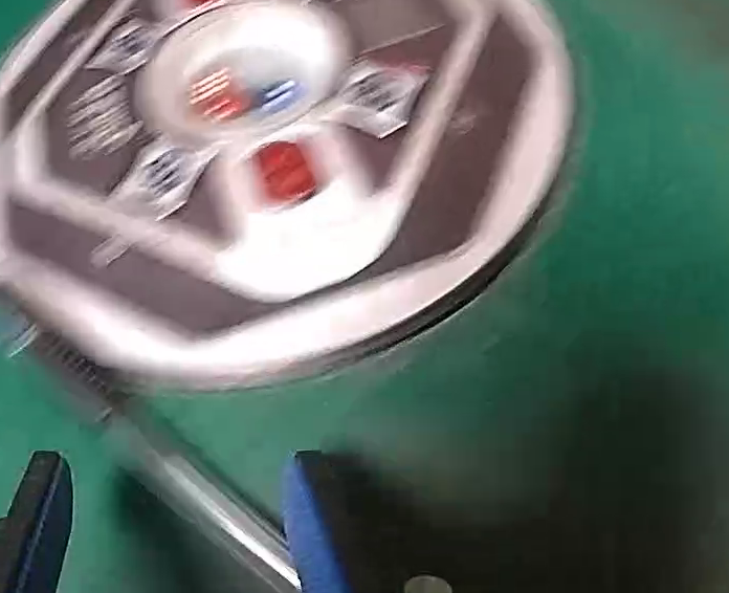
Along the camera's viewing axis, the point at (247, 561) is 122 millimeters out.
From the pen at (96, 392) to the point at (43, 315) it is 28 millimeters.
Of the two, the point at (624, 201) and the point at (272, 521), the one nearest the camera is the point at (272, 521).
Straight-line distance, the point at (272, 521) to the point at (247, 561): 10 millimeters.
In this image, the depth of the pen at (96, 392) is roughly 140 millimeters.
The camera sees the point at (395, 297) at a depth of 145 millimeters.
